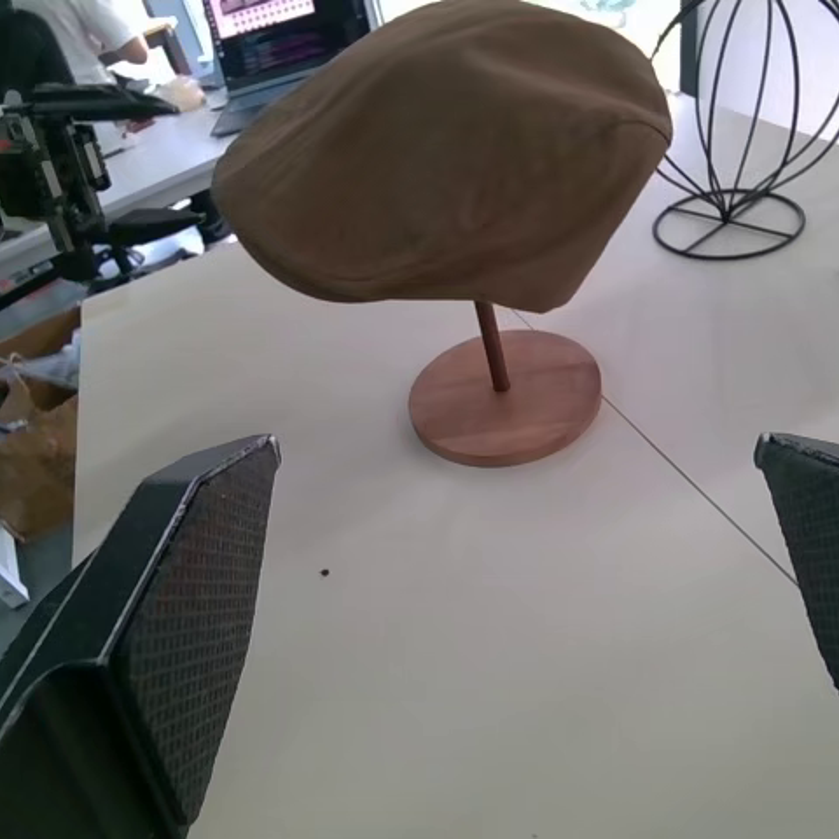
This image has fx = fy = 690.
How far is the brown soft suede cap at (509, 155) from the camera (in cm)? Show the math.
True span: about 21.8 cm
Edge pixels: (237, 141), (657, 163)
Span in pixels = sqrt((657 - 237)^2 + (163 - 141)^2) = 421 px
Depth = focal length * true span / span in pixels = 690 * 21.8 / 421 = 35.7 cm
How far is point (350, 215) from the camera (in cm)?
34.6
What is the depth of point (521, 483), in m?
0.456
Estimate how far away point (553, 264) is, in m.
0.350
